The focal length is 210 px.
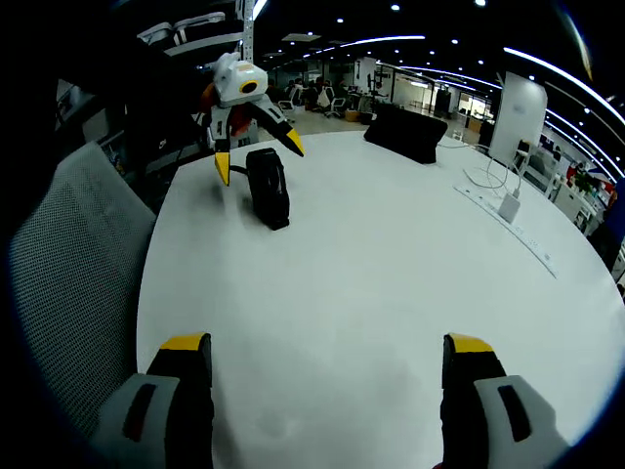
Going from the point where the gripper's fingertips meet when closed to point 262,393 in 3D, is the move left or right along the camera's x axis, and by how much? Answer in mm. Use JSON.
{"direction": "left", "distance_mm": 48}

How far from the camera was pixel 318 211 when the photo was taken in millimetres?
289

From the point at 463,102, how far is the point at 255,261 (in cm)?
695.2

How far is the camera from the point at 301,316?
0.572ft

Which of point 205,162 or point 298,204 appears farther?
point 205,162

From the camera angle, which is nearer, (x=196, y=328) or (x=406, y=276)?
(x=196, y=328)

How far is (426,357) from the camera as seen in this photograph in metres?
0.14

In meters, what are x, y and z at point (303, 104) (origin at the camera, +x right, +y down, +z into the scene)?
(-0.460, -3.616, 4.650)

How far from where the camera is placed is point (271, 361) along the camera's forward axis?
142 millimetres

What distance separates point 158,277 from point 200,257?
0.213 feet

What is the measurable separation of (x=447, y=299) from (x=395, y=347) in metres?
0.08

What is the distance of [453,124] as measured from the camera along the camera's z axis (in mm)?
4262

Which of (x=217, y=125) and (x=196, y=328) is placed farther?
(x=217, y=125)

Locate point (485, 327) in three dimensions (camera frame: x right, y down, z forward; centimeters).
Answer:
(17.2, 9.1, 15.0)

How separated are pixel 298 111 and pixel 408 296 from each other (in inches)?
217.53

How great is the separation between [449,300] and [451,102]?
6849 mm

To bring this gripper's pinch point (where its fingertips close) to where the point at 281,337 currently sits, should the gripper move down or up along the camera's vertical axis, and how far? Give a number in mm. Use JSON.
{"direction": "down", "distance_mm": 19}

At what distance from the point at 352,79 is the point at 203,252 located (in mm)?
6403

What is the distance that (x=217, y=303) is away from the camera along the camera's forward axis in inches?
7.06

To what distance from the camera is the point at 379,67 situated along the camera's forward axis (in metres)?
4.20

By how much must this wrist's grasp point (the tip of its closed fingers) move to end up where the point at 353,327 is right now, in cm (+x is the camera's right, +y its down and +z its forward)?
(2.4, 1.3, 4.0)

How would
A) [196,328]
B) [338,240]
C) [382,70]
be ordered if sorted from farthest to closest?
[382,70] → [338,240] → [196,328]

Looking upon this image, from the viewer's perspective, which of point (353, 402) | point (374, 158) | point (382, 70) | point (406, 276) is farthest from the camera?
point (382, 70)

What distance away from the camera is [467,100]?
12.536ft

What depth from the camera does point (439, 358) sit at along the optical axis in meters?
0.14

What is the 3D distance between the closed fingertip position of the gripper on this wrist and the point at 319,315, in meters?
0.05

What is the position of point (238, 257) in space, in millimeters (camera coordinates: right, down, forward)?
(-93, 19, 224)
